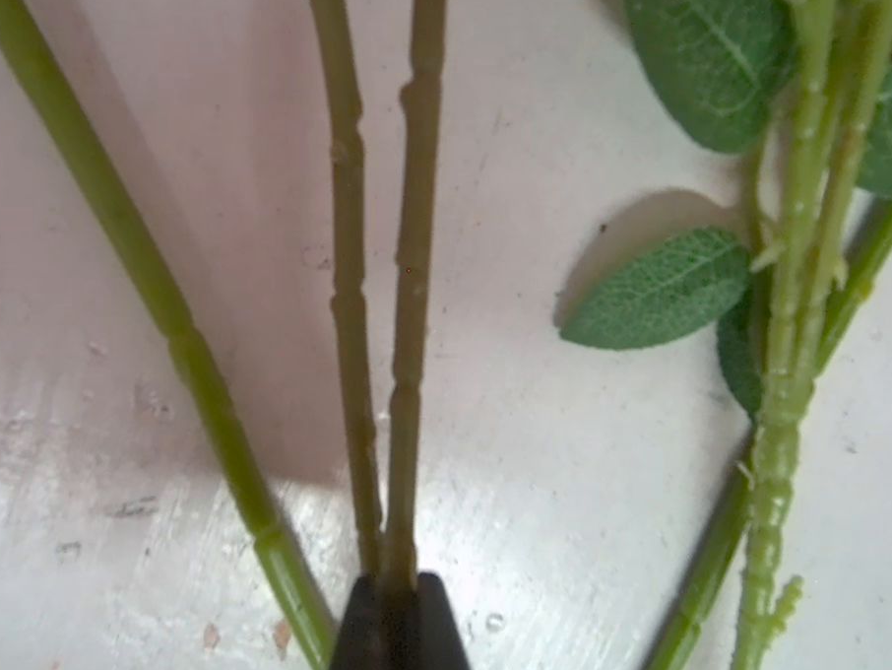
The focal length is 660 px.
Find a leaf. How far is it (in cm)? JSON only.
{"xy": [677, 285], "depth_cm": 11.3}
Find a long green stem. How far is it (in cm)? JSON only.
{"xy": [146, 260], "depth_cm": 9.6}
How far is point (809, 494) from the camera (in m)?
0.134
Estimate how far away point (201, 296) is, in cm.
10.0
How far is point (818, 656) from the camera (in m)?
0.144
